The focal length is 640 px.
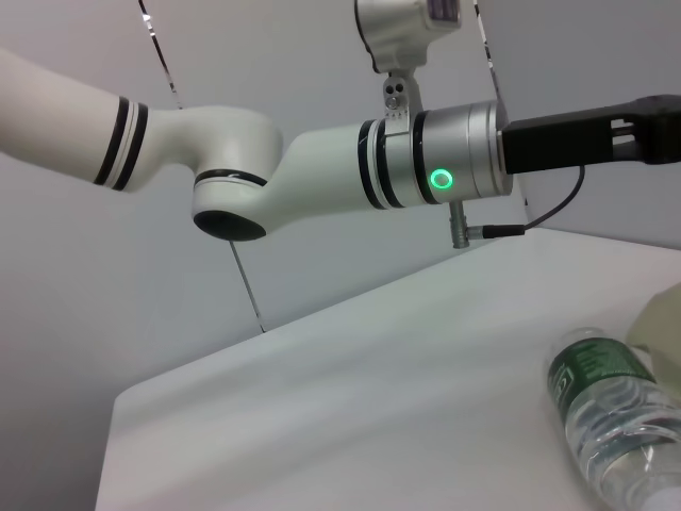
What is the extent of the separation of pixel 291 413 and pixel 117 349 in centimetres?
32.2

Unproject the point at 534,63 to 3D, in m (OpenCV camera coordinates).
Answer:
(0.225, -0.233, 0.782)

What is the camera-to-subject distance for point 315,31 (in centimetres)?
80.5

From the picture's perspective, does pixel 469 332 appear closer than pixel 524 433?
No

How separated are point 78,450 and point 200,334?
204mm

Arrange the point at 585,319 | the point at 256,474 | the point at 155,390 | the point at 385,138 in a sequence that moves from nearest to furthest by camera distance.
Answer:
the point at 385,138 → the point at 256,474 → the point at 585,319 → the point at 155,390

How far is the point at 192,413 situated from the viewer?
650 millimetres

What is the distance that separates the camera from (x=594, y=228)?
2.592 ft

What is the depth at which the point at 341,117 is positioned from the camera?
0.831m

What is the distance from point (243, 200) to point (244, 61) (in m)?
0.398

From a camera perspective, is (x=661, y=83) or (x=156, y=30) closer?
(x=661, y=83)

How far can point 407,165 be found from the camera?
39.9cm

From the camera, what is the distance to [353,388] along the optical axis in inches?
23.30

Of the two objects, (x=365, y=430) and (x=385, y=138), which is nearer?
(x=385, y=138)

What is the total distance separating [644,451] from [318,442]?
264 mm

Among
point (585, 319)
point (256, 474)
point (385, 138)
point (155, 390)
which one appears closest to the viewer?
point (385, 138)

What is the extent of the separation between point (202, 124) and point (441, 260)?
0.507 metres

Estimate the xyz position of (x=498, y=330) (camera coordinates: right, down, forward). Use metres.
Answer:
(0.144, 0.070, 0.616)

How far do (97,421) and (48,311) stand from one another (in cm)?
15.0

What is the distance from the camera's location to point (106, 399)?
80.6 cm

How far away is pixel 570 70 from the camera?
0.726 meters

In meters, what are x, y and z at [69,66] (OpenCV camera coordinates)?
(-0.315, -0.216, 0.738)

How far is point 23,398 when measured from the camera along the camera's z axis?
0.779 metres
